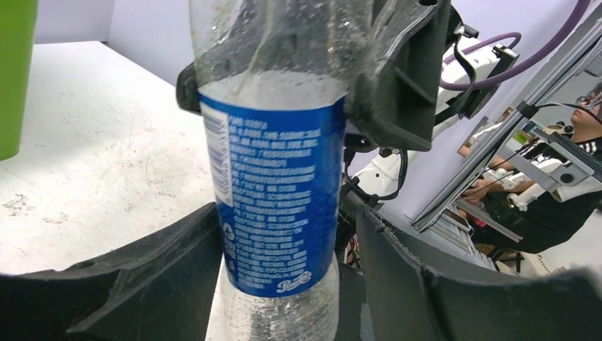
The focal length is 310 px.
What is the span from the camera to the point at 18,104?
395mm

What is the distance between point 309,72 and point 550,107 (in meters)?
0.83

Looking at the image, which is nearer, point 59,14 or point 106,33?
point 59,14

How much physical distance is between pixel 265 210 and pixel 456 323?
6.6 centimetres

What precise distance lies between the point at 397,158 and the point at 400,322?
45.8 centimetres

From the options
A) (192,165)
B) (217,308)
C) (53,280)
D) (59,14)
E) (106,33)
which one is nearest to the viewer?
(53,280)

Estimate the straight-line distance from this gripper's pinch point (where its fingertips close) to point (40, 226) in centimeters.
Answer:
39.5

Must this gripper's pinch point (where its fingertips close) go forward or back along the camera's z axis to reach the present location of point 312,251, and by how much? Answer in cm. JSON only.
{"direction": "back", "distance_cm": 2.9}

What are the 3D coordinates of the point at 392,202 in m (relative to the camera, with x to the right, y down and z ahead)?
(0.274, 0.083, 0.899)

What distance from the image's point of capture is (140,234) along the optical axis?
0.44m

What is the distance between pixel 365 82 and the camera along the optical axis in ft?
0.29

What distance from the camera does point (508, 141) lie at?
73.2 cm

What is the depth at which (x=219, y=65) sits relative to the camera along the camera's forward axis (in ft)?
0.30

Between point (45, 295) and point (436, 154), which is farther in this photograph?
point (436, 154)

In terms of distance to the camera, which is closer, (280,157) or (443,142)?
(280,157)

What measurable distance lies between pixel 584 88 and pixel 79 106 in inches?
40.91

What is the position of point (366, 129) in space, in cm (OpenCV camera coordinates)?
(2.2, -1.5, 10.0)

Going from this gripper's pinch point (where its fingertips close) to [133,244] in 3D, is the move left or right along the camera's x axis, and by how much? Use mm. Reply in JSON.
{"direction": "left", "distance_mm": 45}

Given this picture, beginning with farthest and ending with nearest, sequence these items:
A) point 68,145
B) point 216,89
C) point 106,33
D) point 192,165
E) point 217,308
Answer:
point 106,33, point 192,165, point 68,145, point 217,308, point 216,89

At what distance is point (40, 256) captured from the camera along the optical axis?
1.158 feet

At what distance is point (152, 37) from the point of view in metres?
0.84

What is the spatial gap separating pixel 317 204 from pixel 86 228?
417 mm

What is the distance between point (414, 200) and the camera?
0.89 meters

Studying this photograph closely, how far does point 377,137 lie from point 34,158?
0.54 meters

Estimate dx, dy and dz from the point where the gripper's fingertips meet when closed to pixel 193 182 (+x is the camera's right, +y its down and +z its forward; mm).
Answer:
(-193, -2, 426)

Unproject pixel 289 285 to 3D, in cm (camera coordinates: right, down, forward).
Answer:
(-0.4, 4.4, 12.2)

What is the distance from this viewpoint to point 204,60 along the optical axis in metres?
0.09
